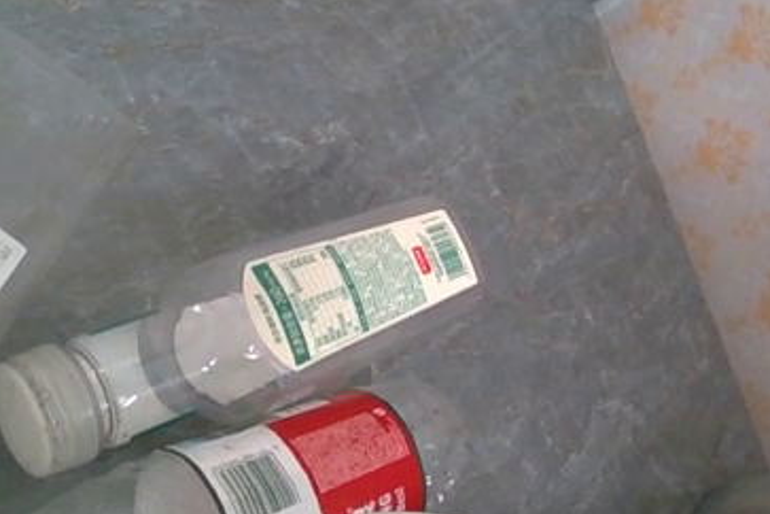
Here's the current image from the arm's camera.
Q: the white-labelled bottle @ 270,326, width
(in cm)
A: 6.0 centimeters
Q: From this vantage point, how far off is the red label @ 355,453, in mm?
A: 307 millimeters
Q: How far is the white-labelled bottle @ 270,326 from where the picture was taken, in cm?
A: 29.8 centimeters
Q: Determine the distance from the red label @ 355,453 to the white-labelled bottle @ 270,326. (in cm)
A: 5.7 centimeters
